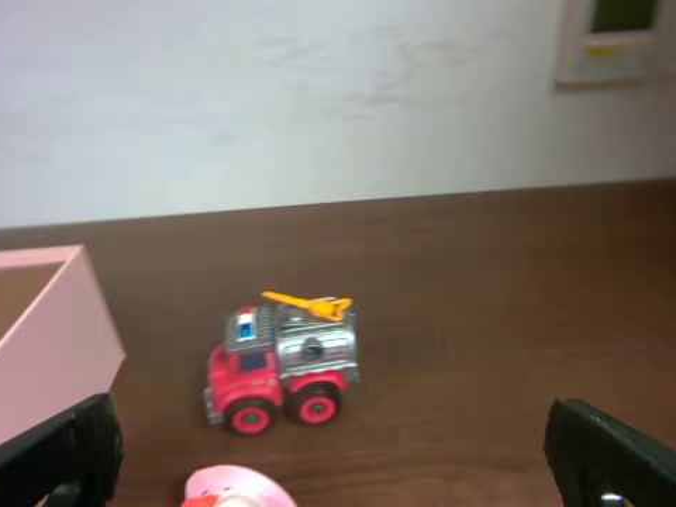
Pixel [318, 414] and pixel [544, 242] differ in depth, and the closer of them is pixel [318, 414].
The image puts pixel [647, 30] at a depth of 54.0 centimeters.
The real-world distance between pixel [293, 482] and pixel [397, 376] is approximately 10.8 centimeters.
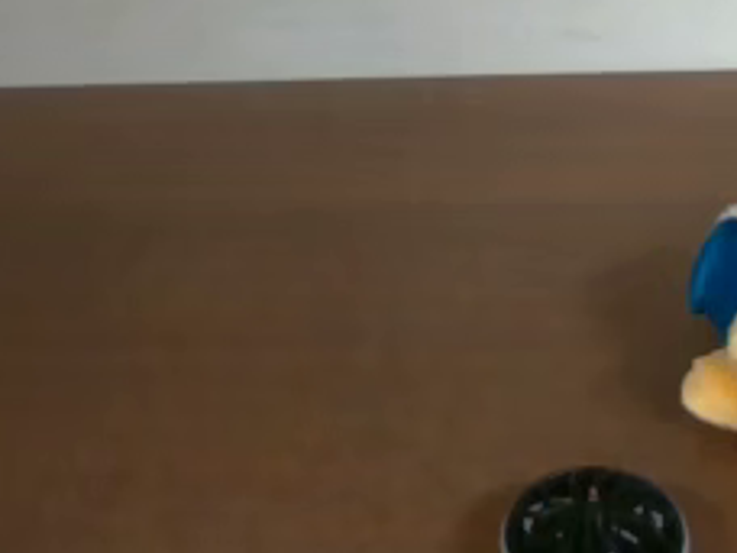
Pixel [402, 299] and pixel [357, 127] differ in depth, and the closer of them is pixel [402, 299].
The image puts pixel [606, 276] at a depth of 43.2 centimeters.
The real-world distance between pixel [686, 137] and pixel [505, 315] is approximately 17.4 centimeters.
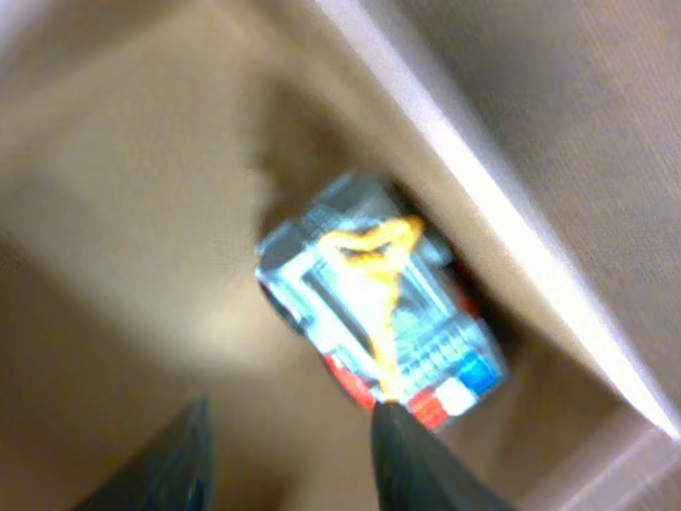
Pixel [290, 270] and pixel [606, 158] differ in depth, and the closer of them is pixel [290, 270].
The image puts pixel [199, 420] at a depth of 8.1 centimeters.
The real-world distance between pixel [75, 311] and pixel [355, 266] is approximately 13.0 centimeters.
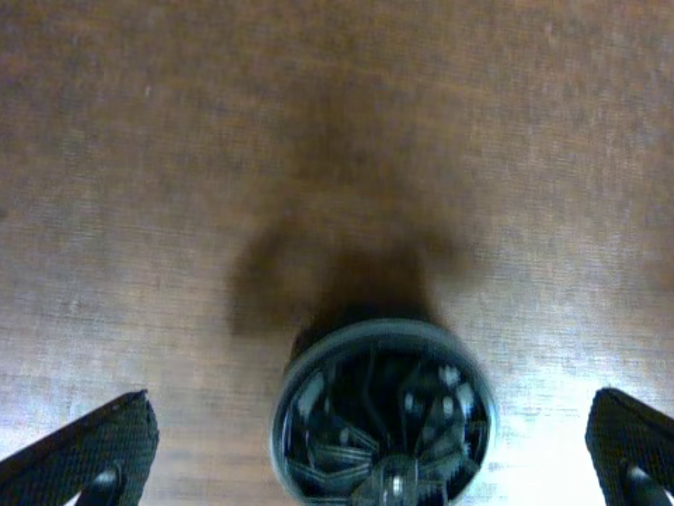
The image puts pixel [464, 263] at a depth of 12.0 centimeters.
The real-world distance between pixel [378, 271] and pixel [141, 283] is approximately 6.1 centimeters.
